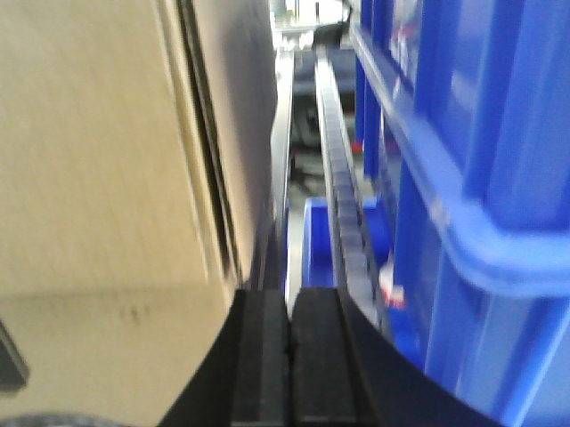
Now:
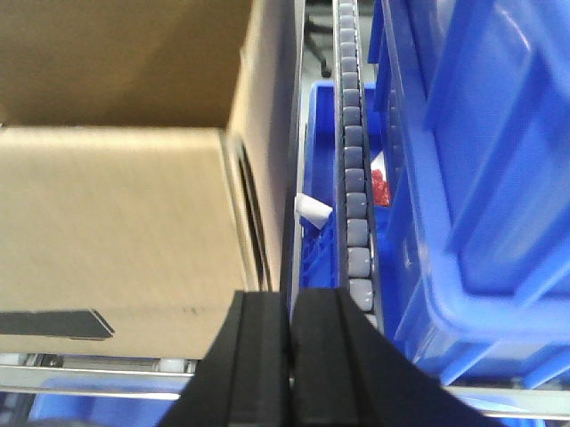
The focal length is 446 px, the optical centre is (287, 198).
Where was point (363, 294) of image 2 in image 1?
hidden
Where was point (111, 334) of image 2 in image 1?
[25, 381]
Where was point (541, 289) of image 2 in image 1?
out of view
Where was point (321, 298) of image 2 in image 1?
on the gripper
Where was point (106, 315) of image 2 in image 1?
[14, 327]
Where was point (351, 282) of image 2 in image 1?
hidden
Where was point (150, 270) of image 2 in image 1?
[68, 206]
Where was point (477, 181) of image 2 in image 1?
[487, 73]
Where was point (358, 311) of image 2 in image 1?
on the gripper
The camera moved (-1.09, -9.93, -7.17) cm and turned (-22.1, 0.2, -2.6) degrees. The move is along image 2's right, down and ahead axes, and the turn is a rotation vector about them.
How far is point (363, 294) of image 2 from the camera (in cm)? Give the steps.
Match in image 1: hidden, so can't triangulate
Estimated depth ≈ 41.2 cm
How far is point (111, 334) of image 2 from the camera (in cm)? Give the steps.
Match in image 1: (25, 381)
Lens distortion: small
Without the rotation = (25, 381) rotated by (22.1, -0.2, 2.6) degrees = (38, 189)
Disparity in y = 189 − 334 = -145 px
Pixels from centre = 189 − 198 = -9 px
Depth = (focal length × move down − pixels from centre × move ahead) ÷ disparity = (446 × (-9.93) − (-9) × (-7.17)) ÷ (-145) = (-4428.78 − 64.53) ÷ (-145) = -4493.31 ÷ (-145) = 31.0 cm
